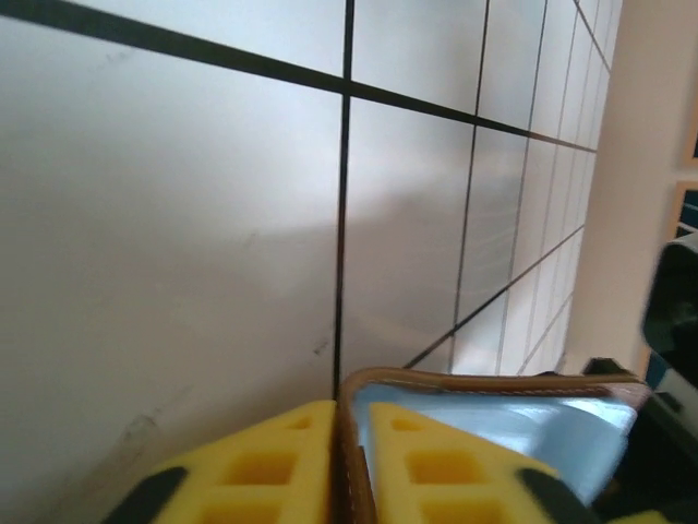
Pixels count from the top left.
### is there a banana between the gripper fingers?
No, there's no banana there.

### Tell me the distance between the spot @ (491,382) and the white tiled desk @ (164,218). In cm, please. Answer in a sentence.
The white tiled desk @ (164,218) lies at a distance from the spot @ (491,382) of about 9.3 centimetres.

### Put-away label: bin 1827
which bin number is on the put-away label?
bin 1827

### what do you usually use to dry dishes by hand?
a tea towel

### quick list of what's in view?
yellow gripper fingers, white tiled surface with dark lines, brown-rimmed container, pale wall, framed items at the edge

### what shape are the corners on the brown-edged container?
They're rounded.

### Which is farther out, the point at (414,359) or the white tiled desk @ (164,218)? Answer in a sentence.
Of the point at (414,359) and the white tiled desk @ (164,218), the one sitting further away is the point at (414,359).

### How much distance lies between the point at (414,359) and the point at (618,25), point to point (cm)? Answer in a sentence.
distance from the point at (414,359) to the point at (618,25) is roughly 63.7 centimetres

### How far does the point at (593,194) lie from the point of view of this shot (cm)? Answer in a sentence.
From the viewpoint of this photo, the point at (593,194) is 63.0 centimetres away.

